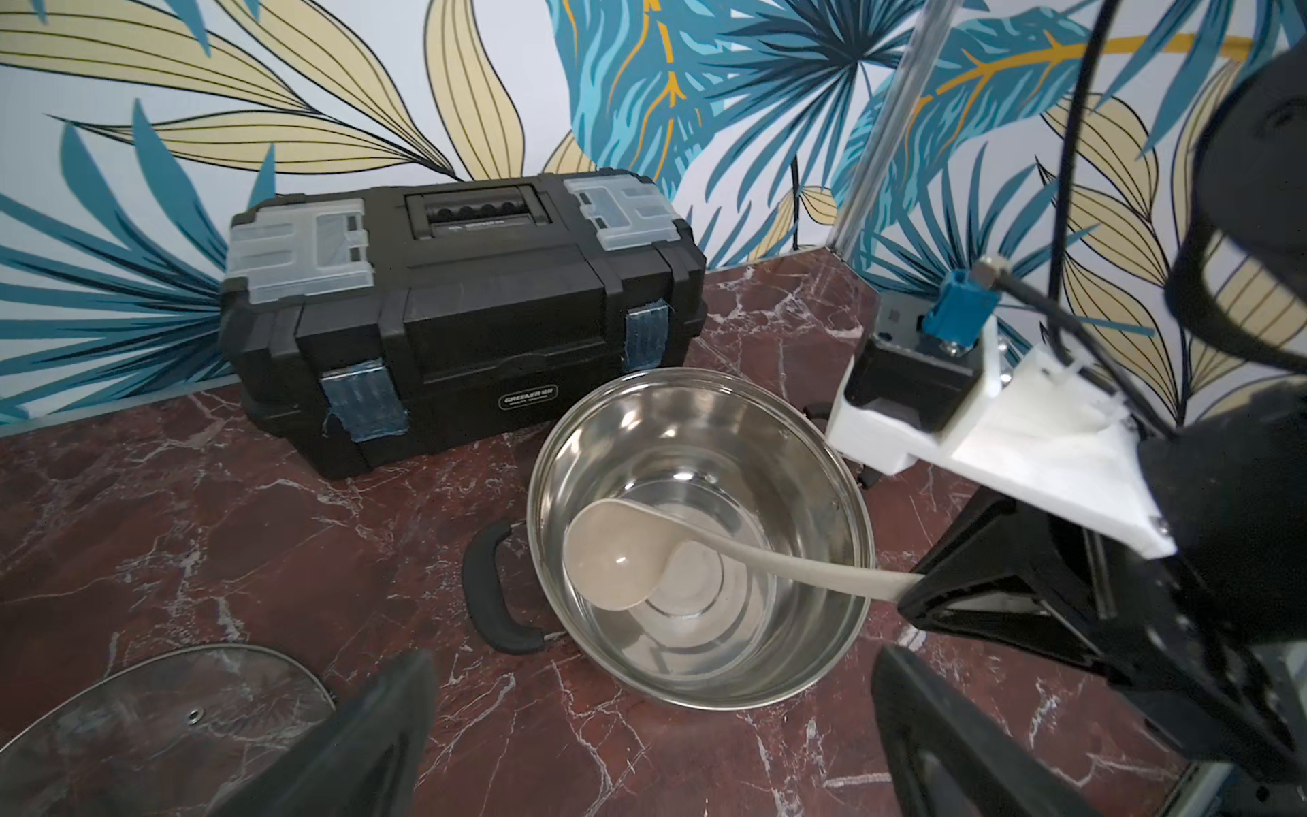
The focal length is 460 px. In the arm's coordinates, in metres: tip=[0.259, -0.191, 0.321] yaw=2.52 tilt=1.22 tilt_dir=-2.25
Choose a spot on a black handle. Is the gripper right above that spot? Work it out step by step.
Black handle: at (519, 639)
Going straight down, the gripper lands at: (584, 799)
Gap right in the picture ≈ -0.049 m
Gap up in the picture ≈ 0.060 m
Picture right, in the arm's axes = (cos(yaw), sin(yaw)) = (cos(2.52), sin(2.52)) = (-0.813, 0.582)
Picture up, in the arm's axes = (-sin(yaw), cos(yaw)) = (-0.582, -0.813)
Move = gap right × picture right + gap up × picture up = -0.049 × (-0.813, 0.582) + 0.060 × (-0.582, -0.813) = (0.005, -0.077) m
Goal = tip + move = (0.259, -0.191) + (0.005, -0.077) = (0.264, -0.268) m
Distance to move = √(0.005² + (-0.077)²) = 0.077 m
Lined up (within 0.02 m)? 0.077 ≥ 0.02, so no
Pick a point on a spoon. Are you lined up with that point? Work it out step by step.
Spoon: at (623, 540)
Going straight down, the gripper lands at: (584, 799)
Gap right in the picture ≈ 0.011 m
Gap up in the picture ≈ 0.137 m
Picture right, in the arm's axes = (cos(yaw), sin(yaw)) = (cos(2.52), sin(2.52)) = (-0.813, 0.582)
Picture up, in the arm's axes = (-sin(yaw), cos(yaw)) = (-0.582, -0.813)
Move = gap right × picture right + gap up × picture up = 0.011 × (-0.813, 0.582) + 0.137 × (-0.582, -0.813) = (-0.089, -0.105) m
Goal = tip + move = (0.259, -0.191) + (-0.089, -0.105) = (0.170, -0.296) m
Distance to move = √((-0.089)² + (-0.105)²) = 0.138 m
Lined up (within 0.02 m)? 0.138 ≥ 0.02, so no
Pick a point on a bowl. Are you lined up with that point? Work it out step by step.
Bowl: at (683, 440)
Going straight down, the gripper lands at: (584, 799)
Gap right in the picture ≈ 0.070 m
Gap up in the picture ≈ 0.262 m
Picture right, in the arm's axes = (cos(yaw), sin(yaw)) = (cos(2.52), sin(2.52)) = (-0.813, 0.582)
Picture up, in the arm's axes = (-sin(yaw), cos(yaw)) = (-0.582, -0.813)
Move = gap right × picture right + gap up × picture up = 0.070 × (-0.813, 0.582) + 0.262 × (-0.582, -0.813) = (-0.209, -0.172) m
Goal = tip + move = (0.259, -0.191) + (-0.209, -0.172) = (0.050, -0.363) m
Distance to move = √((-0.209)² + (-0.172)²) = 0.271 m
Lined up (within 0.02 m)? 0.271 ≥ 0.02, so no
